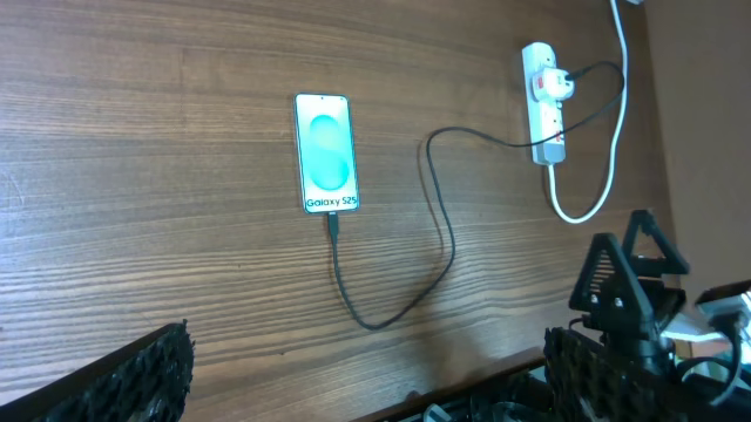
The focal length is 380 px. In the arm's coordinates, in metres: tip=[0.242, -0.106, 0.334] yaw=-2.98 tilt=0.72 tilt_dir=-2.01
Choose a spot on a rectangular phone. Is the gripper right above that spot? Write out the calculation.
Rectangular phone: pixel (322, 110)
Where the gripper would land: (229, 277)
Gap right in the image ≈ 0.096 m
Gap up in the image ≈ 0.201 m
Image right, in the arm's axes = (cos(yaw), sin(yaw)) = (cos(-2.98), sin(-2.98)) = (-0.987, -0.161)
Image up, in the arm's axes = (-sin(yaw), cos(yaw)) = (0.161, -0.987)
Move = gap right × image right + gap up × image up = 0.096 × (-0.987, -0.161) + 0.201 × (0.161, -0.987) = (-0.062, -0.214) m
Goal = tip + move = (0.242, -0.106) + (-0.062, -0.214) = (0.180, -0.320) m
Length of the move = √((-0.062)² + (-0.214)²) = 0.223 m
Lined up (within 0.02 m)? 0.223 ≥ 0.02, so no
